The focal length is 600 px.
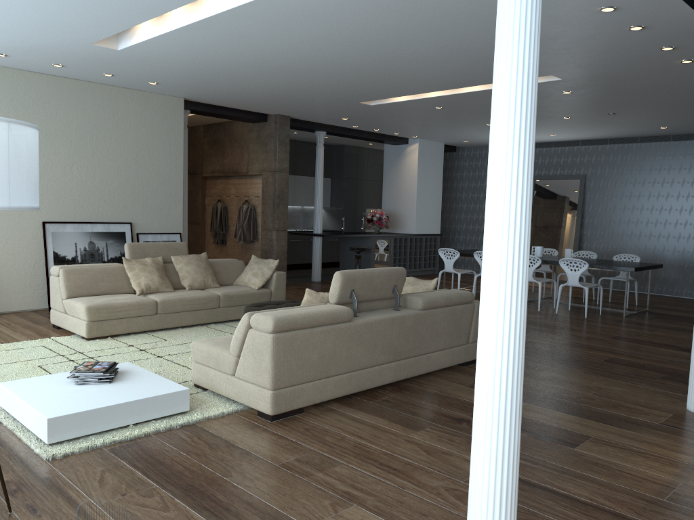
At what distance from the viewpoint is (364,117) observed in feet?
33.7

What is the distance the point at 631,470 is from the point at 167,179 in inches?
288

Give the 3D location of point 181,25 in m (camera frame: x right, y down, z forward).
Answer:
(-1.49, -2.11, 5.39)

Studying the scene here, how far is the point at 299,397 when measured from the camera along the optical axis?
407cm

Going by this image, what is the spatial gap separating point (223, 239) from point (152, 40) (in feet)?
19.7

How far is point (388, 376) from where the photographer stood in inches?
186

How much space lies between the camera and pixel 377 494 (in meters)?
2.98

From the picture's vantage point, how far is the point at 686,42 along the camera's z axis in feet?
17.6

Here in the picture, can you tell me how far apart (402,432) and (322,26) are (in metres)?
3.49

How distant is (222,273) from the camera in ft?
25.3

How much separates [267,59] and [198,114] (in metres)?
3.69

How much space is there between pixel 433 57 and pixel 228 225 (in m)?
6.37

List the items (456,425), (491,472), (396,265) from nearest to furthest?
(491,472) → (456,425) → (396,265)

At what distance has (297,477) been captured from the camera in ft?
10.3

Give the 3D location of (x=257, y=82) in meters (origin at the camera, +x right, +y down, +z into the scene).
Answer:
(-1.14, -2.27, 7.66)

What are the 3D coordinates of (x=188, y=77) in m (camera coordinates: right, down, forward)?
(-1.98, -2.28, 7.51)

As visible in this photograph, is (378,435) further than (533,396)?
No

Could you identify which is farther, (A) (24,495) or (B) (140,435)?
(B) (140,435)

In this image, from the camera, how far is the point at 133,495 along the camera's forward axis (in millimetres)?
2895

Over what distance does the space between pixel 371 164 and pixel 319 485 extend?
12742 millimetres

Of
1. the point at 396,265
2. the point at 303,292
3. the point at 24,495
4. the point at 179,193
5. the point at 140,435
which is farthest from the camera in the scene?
the point at 396,265

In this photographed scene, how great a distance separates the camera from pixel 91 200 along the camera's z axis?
810 cm
